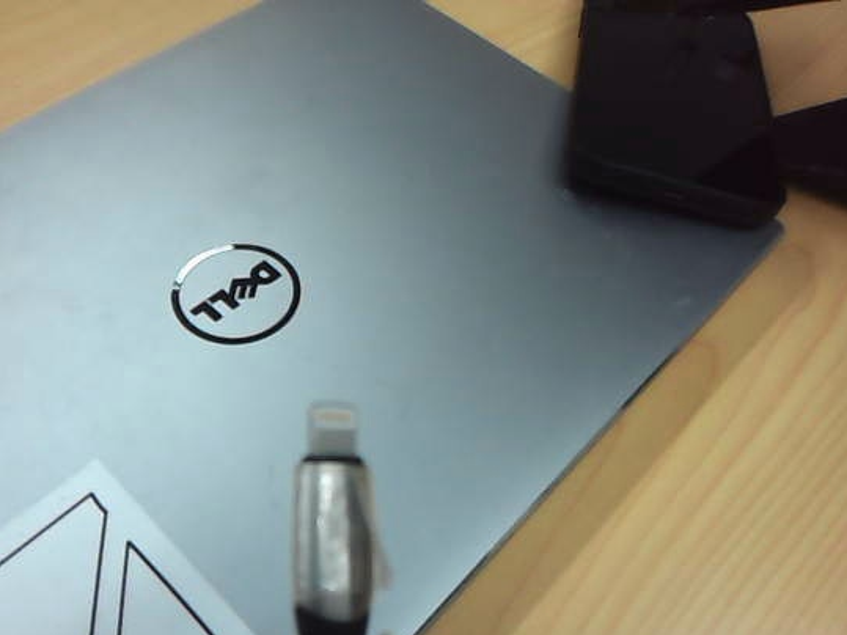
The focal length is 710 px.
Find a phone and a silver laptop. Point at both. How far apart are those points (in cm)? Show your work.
Phone: pixel (671, 118), depth ~ 26.9 cm
Silver laptop: pixel (304, 208), depth ~ 24.9 cm
Gap across the image ~ 14.0 cm
Depth gap = 26.9 - 24.9 = 2.0 cm
Total distance = sqrt(gap across the image**2 + depth gap**2) = sqrt(14.0**2 + 2.0**2) = 14.1 cm
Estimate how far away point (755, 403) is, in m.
0.243
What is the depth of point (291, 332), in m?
0.222
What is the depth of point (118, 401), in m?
0.205
